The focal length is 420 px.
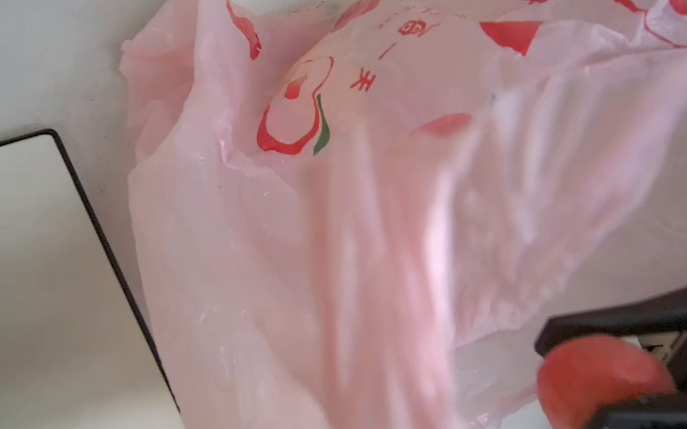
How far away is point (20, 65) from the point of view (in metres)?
0.238

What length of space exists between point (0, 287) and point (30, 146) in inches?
2.86

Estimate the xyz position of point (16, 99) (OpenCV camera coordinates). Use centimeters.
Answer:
(-18.7, -6.1, 22.9)

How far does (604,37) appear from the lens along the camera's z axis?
178 millimetres

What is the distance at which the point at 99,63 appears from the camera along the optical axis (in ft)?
0.874

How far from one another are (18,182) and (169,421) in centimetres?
14.0

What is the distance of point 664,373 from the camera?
13.4 centimetres

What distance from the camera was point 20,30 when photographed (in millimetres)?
245

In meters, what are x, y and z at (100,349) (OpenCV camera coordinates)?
(-0.125, 0.065, 0.200)

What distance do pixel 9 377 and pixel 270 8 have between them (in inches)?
12.88

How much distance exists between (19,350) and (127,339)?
0.155 feet

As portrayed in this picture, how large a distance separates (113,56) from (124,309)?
162mm

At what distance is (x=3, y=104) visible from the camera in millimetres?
224

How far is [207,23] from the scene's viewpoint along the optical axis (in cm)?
22.0

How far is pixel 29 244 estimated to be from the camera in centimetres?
20.0

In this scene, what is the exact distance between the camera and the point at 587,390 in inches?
5.23

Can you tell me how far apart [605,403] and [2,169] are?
27.7 cm

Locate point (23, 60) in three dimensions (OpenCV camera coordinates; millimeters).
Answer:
(-189, -84, 239)
